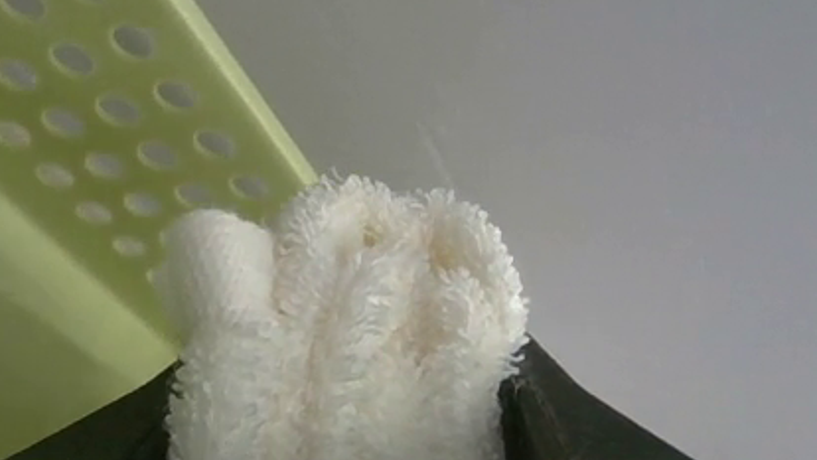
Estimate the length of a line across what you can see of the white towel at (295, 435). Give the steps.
Physical size ≈ 3.9 cm
Edges: (170, 435), (500, 435)
Size in the image = 500 - 170 = 330 px
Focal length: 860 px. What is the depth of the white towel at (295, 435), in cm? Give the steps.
Depth = focal length × physical size / size in the image = 860 × 3.9 / 330 = 10.2 cm
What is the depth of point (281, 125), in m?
0.20
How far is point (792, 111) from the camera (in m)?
0.18
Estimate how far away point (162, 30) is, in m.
0.17
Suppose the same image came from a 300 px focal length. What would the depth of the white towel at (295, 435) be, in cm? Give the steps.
Depth = focal length × physical size / size in the image = 300 × 3.9 / 330 = 3.5 cm
